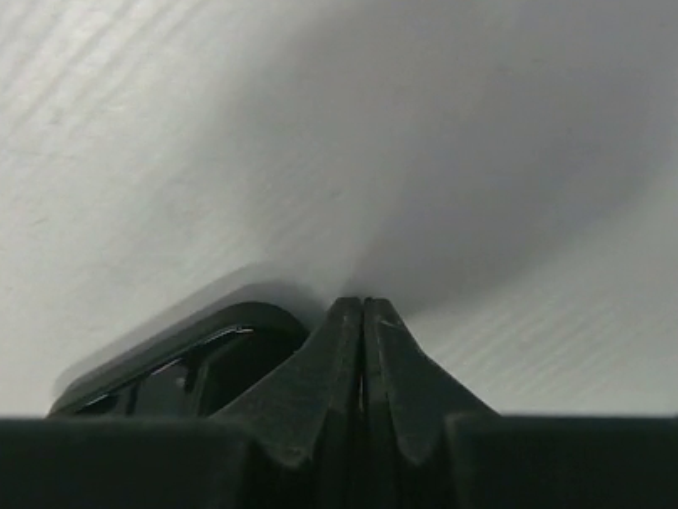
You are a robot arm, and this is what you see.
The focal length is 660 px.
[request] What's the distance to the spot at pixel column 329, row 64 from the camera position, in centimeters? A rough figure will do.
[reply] The depth is 12 cm.
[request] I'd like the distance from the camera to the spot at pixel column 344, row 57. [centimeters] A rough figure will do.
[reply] Looks like 12 cm.
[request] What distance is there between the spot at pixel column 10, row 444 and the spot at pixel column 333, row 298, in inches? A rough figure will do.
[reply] The distance is about 4 in.
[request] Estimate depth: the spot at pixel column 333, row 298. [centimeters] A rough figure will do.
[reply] I'd estimate 15 cm.
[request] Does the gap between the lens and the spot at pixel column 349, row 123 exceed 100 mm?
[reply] Yes
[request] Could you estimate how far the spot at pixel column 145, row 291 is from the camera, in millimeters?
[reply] I'd say 146 mm.
